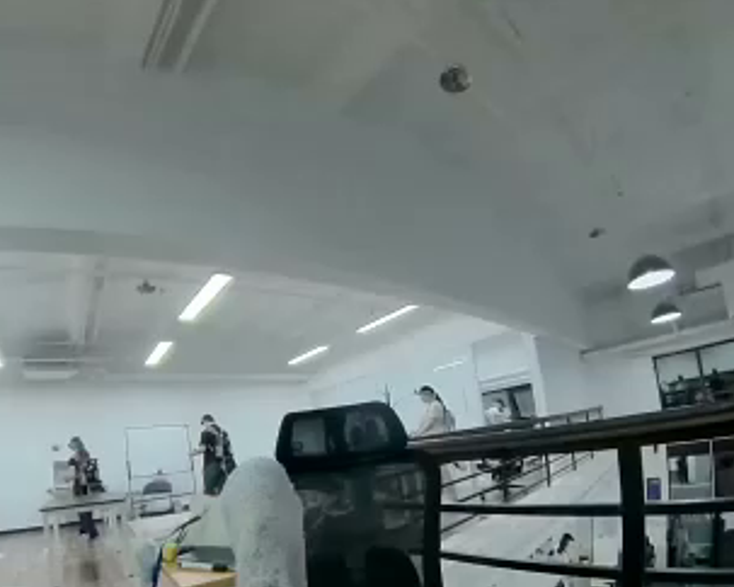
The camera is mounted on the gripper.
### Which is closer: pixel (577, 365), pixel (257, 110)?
That's pixel (257, 110).

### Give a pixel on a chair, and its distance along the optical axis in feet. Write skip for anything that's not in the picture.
(354, 508), 3 ft

